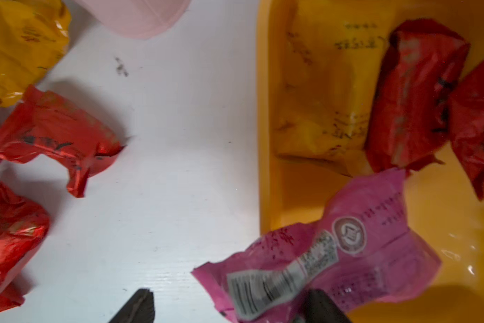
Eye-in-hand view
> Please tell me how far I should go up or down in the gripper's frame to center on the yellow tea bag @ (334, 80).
Around 2.8 in up, I think.
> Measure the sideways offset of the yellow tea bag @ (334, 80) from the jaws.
2.3 in to the right to line up with the yellow tea bag @ (334, 80).
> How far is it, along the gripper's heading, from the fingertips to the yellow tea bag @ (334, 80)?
About 2.8 in, forward only.
